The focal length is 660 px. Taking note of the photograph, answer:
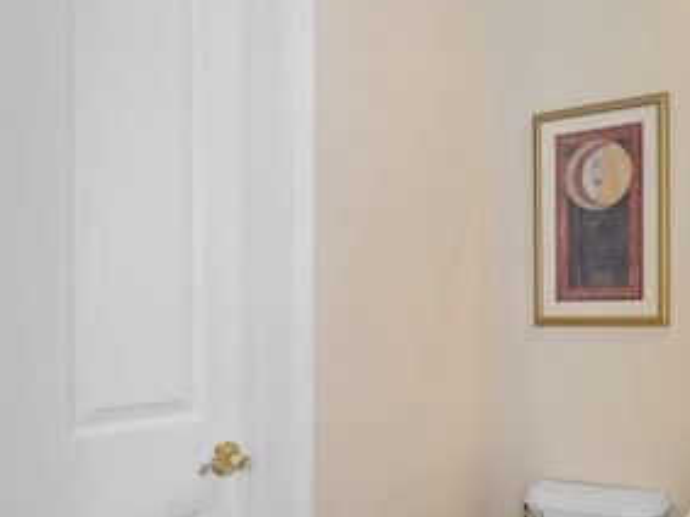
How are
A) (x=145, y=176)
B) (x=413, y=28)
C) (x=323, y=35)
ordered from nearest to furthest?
(x=145, y=176), (x=323, y=35), (x=413, y=28)

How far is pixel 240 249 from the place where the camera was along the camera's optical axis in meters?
1.45

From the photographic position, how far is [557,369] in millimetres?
1901

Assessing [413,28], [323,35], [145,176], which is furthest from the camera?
[413,28]

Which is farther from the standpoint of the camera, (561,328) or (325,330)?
(561,328)

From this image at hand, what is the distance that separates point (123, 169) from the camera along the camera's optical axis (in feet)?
4.23

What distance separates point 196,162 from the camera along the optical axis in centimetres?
140

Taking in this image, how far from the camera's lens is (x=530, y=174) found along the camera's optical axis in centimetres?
204

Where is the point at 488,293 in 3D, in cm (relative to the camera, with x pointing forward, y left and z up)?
(207, -47, -11)

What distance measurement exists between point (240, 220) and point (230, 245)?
0.18ft

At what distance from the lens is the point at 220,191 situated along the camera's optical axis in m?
1.43

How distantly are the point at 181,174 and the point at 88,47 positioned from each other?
9.6 inches

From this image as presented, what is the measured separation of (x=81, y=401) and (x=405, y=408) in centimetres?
79

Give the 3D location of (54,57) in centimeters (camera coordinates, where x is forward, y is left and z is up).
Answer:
(122, 43, 30)

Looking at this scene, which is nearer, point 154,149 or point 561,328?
point 154,149

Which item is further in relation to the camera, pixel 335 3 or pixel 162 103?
pixel 335 3

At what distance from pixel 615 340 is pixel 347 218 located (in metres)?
0.86

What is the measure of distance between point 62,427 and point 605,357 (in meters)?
1.36

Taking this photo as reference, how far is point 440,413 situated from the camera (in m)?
1.83

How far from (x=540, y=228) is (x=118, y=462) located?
4.33 feet

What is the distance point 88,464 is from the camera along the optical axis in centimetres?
119

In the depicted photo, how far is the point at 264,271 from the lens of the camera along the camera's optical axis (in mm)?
1443

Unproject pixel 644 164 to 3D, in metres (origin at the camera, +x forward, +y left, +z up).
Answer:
(1.79, -0.86, 0.27)
